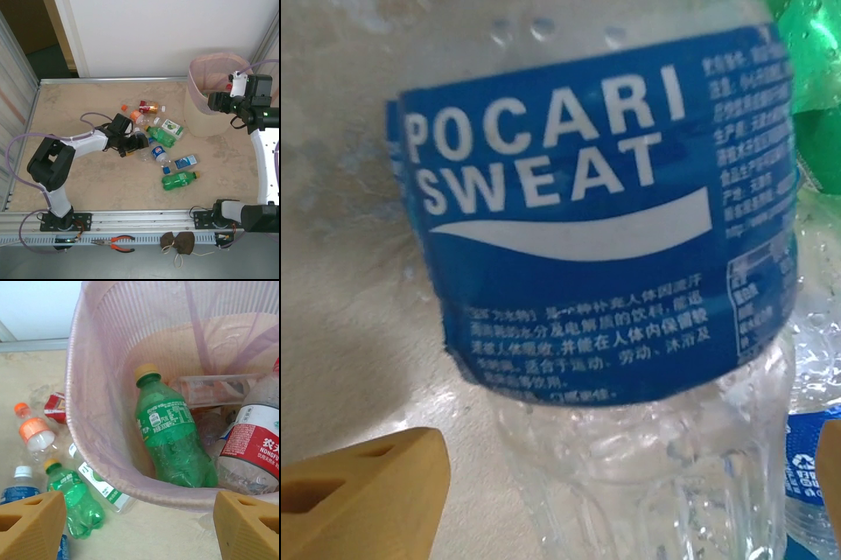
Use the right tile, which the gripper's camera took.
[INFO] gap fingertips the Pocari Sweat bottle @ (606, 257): 54 millimetres
